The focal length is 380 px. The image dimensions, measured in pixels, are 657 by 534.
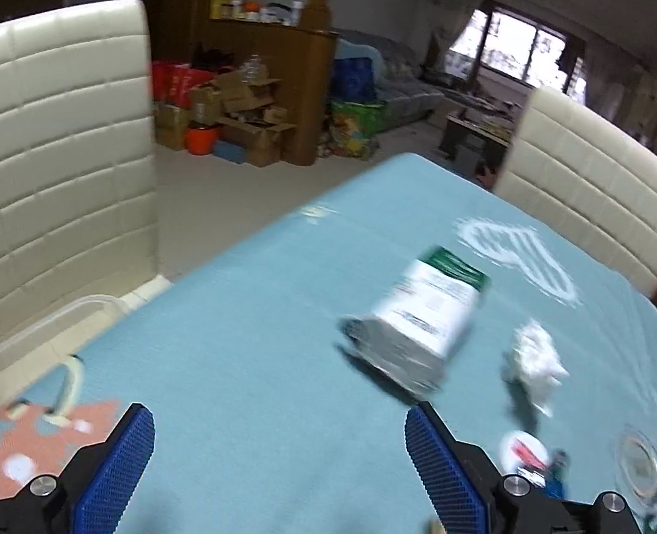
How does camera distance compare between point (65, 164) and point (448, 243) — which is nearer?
point (448, 243)

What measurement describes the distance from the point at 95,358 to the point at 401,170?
432 millimetres

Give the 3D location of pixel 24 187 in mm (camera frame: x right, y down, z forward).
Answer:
(-387, -120, 370)

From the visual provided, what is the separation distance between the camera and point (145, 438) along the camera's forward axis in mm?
92

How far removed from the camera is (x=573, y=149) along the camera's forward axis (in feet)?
1.810

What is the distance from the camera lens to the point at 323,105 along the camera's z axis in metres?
2.185

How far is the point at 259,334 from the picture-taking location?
221 millimetres

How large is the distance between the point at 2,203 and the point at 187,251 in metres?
1.112

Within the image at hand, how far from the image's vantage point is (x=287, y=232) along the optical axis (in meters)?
0.315

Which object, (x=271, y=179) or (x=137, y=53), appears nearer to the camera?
(x=137, y=53)

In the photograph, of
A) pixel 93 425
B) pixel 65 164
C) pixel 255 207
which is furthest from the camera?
pixel 255 207

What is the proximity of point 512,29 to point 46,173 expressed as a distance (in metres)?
6.068

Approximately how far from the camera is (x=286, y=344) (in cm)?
22.0

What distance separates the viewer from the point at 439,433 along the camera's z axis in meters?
0.091

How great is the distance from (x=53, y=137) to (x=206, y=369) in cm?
41.4

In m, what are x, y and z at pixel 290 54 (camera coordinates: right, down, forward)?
(-0.178, -1.244, 1.955)

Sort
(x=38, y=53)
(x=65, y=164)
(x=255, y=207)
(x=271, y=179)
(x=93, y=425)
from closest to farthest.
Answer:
1. (x=93, y=425)
2. (x=38, y=53)
3. (x=65, y=164)
4. (x=255, y=207)
5. (x=271, y=179)

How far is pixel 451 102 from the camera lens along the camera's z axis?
13.476 ft

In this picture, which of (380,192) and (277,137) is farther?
(277,137)

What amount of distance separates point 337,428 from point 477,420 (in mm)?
91

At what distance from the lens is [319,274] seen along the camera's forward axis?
27.8 cm

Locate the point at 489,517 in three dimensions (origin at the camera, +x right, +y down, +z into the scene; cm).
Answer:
(3.5, 4.9, 6.0)

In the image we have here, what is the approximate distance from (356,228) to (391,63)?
451.4 cm
